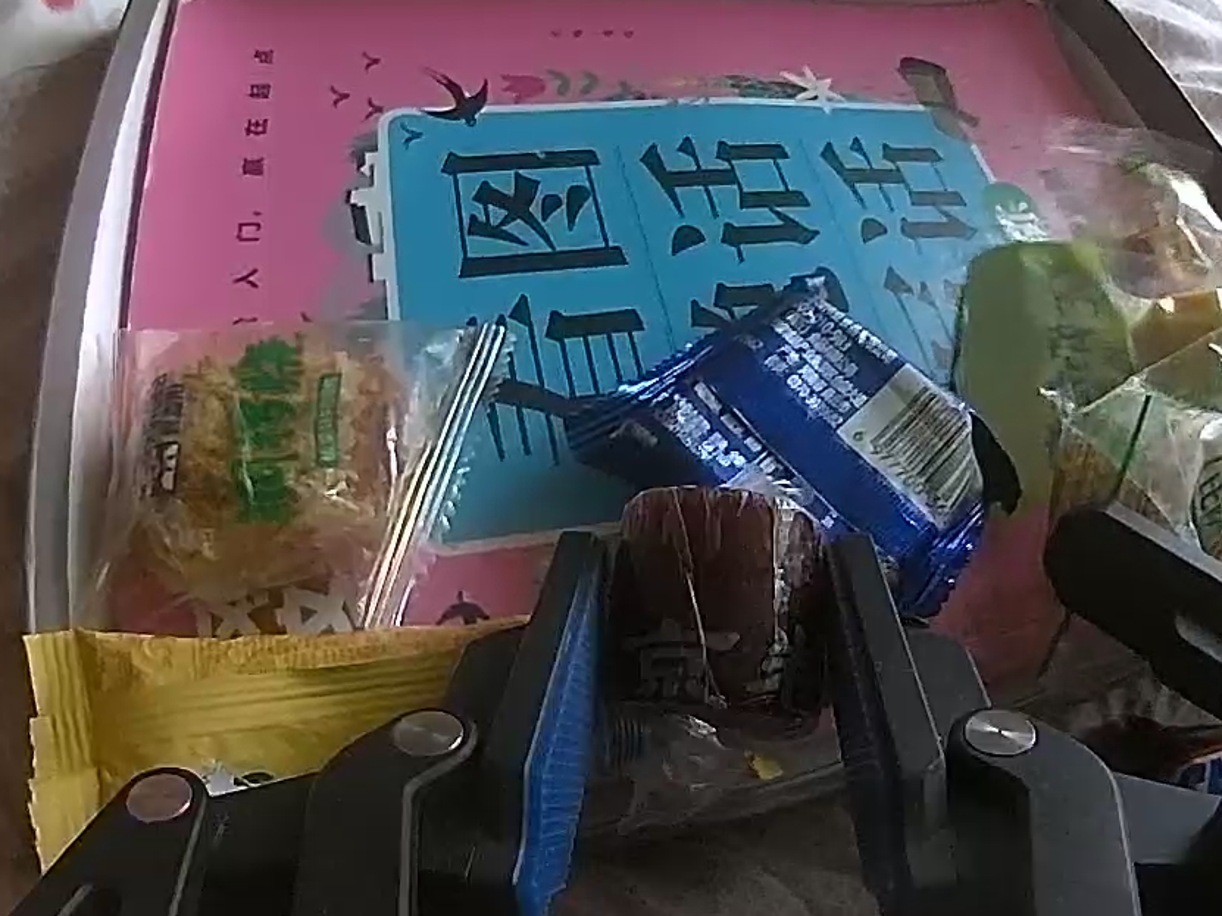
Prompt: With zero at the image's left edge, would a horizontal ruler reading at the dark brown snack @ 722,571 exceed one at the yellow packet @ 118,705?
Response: yes

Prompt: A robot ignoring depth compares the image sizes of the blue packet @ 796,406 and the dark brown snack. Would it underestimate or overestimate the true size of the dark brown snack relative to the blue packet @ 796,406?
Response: overestimate

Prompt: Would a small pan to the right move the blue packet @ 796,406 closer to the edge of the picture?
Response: no

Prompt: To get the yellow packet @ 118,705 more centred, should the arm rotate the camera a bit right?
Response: no

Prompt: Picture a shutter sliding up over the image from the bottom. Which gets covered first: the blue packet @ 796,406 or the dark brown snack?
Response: the dark brown snack

